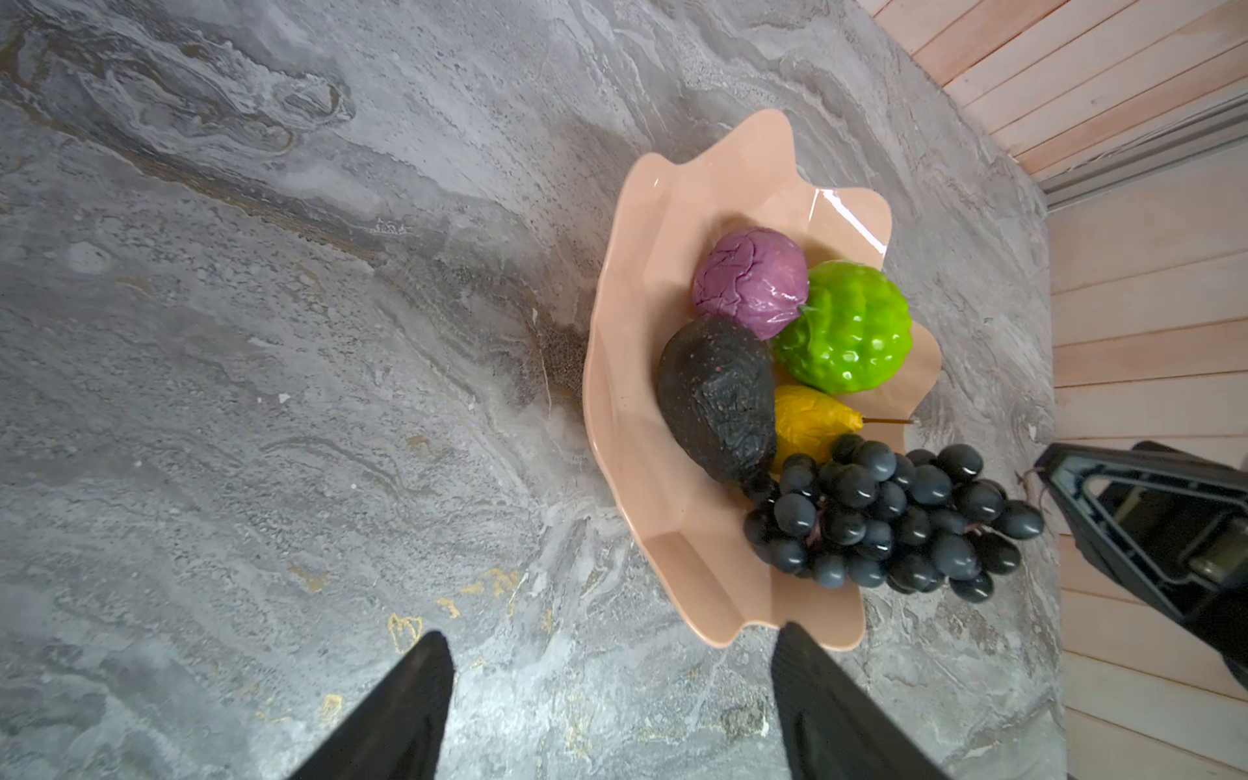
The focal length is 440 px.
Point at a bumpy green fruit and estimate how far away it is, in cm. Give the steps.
Position in the image: (842, 348)
Opposite edges: (804, 306), (903, 361)
Apparent span = sqrt((903 - 804)**2 + (361 - 306)**2) = 113 px
True span ~ 6.0 cm
Depth = focal length * true span / apparent span = 440 * 6.0 / 113 = 23.4 cm
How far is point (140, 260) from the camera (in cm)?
15.5
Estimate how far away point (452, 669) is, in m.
0.095
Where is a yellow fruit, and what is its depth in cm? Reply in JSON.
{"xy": [812, 418], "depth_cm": 23.6}
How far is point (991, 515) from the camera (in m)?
0.198
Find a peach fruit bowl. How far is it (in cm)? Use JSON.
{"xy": [682, 204], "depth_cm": 22.0}
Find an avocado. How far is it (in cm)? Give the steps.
Position in the image: (717, 383)
Opposite edges: (714, 316), (718, 480)
Apparent span = sqrt((718 - 714)**2 + (480 - 316)**2) = 164 px
True span ~ 7.9 cm
Depth = focal length * true span / apparent span = 440 * 7.9 / 164 = 21.2 cm
